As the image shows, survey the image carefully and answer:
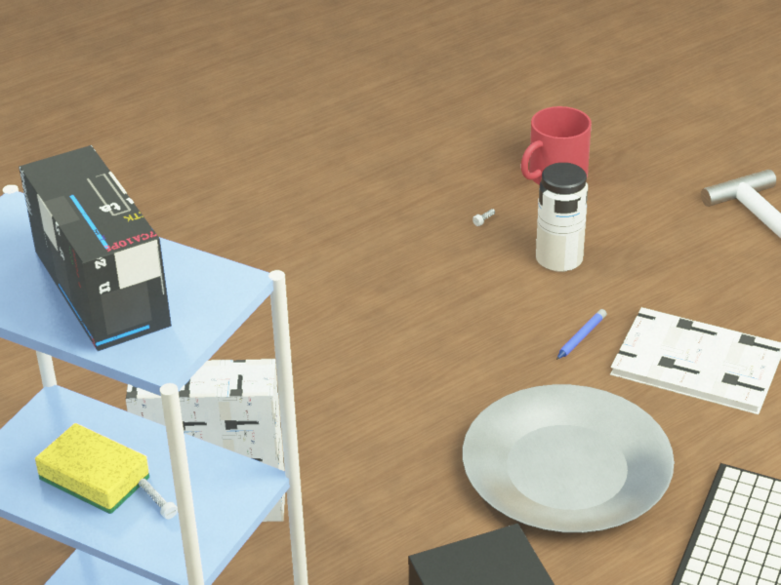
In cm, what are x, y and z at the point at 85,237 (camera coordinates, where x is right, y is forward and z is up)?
(-24.2, 127.4, 4.4)

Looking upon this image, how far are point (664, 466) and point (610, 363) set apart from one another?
0.687 ft

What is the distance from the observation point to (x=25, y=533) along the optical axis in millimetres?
1818

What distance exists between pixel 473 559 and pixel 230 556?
0.325 m

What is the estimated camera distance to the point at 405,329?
2088mm

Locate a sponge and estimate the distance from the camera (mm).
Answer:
(92, 468), 1500 mm

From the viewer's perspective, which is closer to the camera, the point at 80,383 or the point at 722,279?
the point at 80,383

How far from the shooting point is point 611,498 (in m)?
1.838

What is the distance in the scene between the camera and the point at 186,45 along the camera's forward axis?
2.675 m

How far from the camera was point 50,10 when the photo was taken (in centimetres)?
277.9

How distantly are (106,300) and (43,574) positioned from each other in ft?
1.957

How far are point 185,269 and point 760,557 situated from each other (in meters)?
0.747

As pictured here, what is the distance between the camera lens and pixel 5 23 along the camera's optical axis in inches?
108.03

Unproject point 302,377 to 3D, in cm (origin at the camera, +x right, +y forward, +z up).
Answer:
(-11.1, 201.7, -10.7)

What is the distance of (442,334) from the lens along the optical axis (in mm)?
2078

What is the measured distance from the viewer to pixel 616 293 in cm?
213.7

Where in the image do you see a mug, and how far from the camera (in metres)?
(556, 140), 2.277 metres

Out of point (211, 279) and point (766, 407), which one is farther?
point (766, 407)

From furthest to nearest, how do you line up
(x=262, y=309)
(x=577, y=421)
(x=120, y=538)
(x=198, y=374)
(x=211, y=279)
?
(x=262, y=309) → (x=577, y=421) → (x=198, y=374) → (x=120, y=538) → (x=211, y=279)
